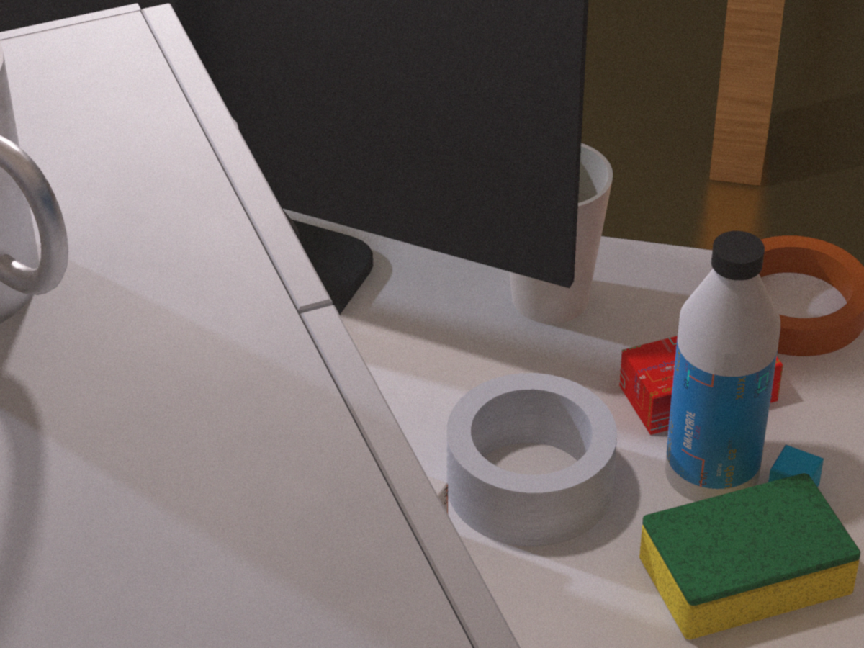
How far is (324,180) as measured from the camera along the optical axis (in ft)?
4.422

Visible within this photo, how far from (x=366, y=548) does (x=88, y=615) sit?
0.317ft

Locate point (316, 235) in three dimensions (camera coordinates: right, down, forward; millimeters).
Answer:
(-84, -64, 1496)

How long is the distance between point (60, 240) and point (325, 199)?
61.6 cm

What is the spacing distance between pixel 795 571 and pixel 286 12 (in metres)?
0.457

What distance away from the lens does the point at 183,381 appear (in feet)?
2.539

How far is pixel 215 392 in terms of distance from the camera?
0.769m

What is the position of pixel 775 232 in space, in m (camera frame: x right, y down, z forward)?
(0.467, -0.125, 2.814)

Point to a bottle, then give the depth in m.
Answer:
(723,374), 1.233 m

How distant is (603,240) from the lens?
4.940 ft

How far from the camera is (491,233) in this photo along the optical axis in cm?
131.6

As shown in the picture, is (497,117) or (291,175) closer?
(497,117)

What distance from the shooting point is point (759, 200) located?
2866 mm

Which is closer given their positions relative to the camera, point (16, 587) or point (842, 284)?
point (16, 587)

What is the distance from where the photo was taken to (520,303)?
1437 mm

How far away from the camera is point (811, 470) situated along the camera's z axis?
129.4 cm

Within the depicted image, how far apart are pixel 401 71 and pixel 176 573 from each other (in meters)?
0.613

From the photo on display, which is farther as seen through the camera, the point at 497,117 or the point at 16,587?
the point at 497,117
